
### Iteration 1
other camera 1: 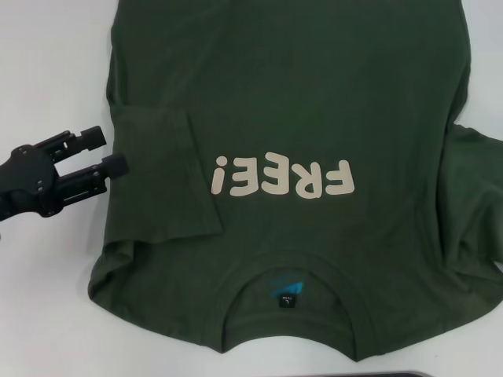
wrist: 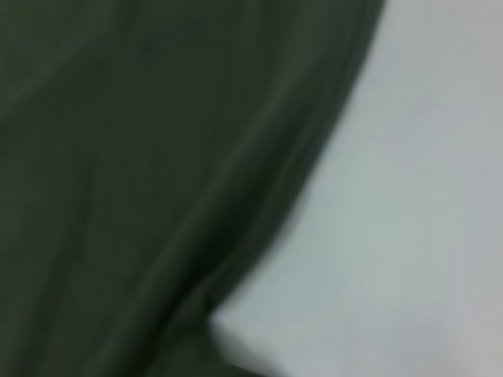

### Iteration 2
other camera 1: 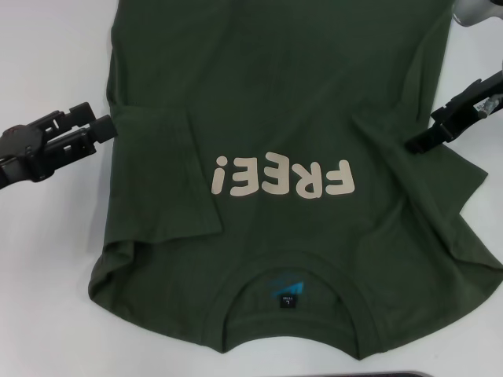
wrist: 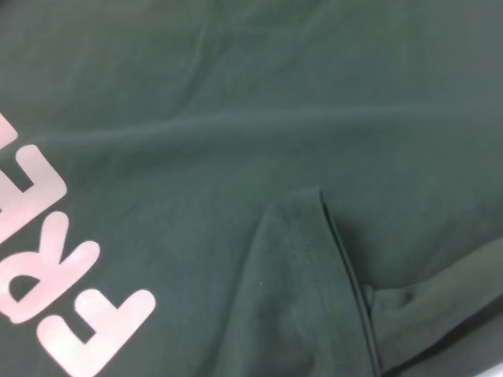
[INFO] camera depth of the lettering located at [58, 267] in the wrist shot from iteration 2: 228 millimeters
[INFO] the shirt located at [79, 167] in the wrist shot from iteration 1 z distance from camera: 312 millimeters
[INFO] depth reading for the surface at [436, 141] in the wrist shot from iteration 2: 241 millimeters
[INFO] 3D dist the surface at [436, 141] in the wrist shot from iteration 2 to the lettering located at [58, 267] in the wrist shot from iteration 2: 191 millimeters
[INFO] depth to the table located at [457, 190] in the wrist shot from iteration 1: 252 millimeters
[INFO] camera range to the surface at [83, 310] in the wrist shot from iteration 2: 220 millimeters
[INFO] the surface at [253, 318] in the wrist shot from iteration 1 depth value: 259 millimeters
